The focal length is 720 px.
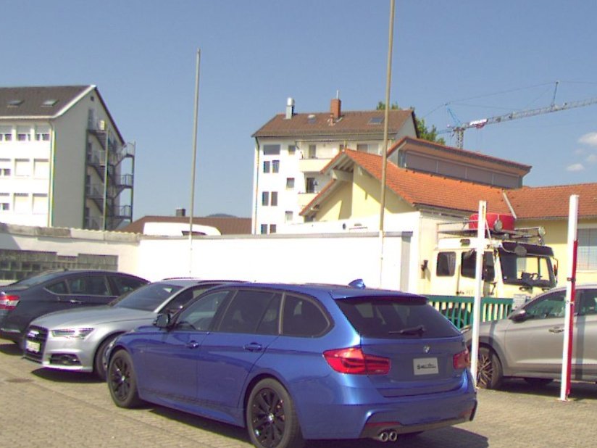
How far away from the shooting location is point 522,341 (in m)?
10.8

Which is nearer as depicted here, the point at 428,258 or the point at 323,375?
the point at 323,375

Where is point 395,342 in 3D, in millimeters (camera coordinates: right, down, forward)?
(750, 880, 5473)

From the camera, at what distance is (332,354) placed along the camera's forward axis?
5.43 metres

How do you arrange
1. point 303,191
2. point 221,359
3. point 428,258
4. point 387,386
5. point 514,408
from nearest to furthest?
point 387,386 → point 221,359 → point 514,408 → point 428,258 → point 303,191

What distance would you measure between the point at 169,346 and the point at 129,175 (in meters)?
71.9

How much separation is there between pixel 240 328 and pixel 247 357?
0.31 meters

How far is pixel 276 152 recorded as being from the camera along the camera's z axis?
63234 mm

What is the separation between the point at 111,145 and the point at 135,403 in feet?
231

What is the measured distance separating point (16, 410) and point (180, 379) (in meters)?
1.90

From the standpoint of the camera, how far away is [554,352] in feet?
34.0

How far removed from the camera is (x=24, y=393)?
8.58 m

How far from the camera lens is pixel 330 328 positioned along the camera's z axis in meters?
5.54

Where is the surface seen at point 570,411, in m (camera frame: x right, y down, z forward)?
(3.18, 2.10, 8.14)

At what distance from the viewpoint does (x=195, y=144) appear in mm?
17268

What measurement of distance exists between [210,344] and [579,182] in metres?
39.6

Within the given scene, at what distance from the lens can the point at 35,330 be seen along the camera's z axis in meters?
10.1

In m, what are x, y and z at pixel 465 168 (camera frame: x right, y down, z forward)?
(10.24, -3.23, 44.15)

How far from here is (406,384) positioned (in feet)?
17.9

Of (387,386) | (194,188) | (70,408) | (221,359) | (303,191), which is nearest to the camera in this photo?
(387,386)

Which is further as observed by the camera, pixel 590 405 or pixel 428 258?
pixel 428 258

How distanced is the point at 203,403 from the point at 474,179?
130ft

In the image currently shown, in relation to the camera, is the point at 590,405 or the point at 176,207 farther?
the point at 176,207
